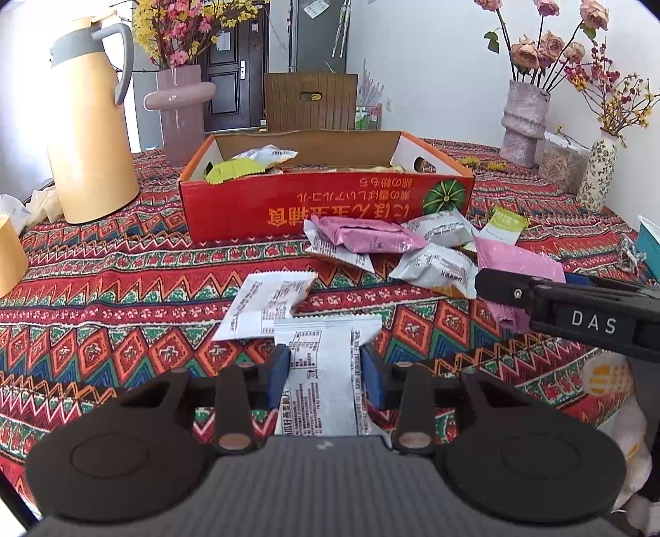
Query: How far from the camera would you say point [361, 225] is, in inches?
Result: About 10.7 in.
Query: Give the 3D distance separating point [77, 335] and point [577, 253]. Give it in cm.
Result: Best guess: 59.1 cm.
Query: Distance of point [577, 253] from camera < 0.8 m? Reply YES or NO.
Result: YES.
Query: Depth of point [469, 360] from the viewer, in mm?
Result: 199 mm.
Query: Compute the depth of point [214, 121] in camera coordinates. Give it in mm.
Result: It's 4117 mm away.
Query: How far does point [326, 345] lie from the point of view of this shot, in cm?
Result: Looks like 14.3 cm.
